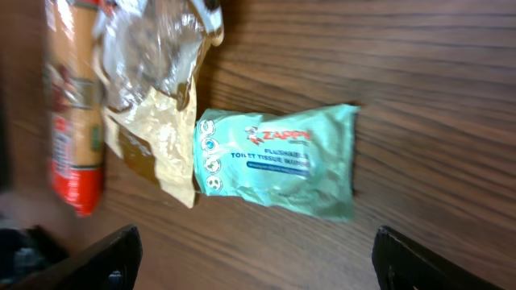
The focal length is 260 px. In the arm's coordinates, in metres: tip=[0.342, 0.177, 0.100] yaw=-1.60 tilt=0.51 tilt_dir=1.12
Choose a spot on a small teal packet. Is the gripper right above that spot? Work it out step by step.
Small teal packet: at (275, 160)
Where the gripper would land: (317, 171)
Error right in the picture ≈ -0.029 m
Error up in the picture ≈ 0.003 m
Picture right, in the arm's axes = (cos(yaw), sin(yaw)) = (cos(-1.60), sin(-1.60)) = (-0.029, -1.000)
Picture up, in the arm's axes = (-sin(yaw), cos(yaw)) = (1.000, -0.029)
Move = error right * picture right + error up * picture up = -0.029 * (-0.029, -1.000) + 0.003 * (1.000, -0.029) = (0.004, 0.029) m
Target = tip + move = (0.342, 0.177) + (0.004, 0.029) = (0.346, 0.206) m
Length of the move = sqrt(0.004^2 + 0.029^2) = 0.029 m
Lined up (within 0.02 m)? 0.029 >= 0.02, so no
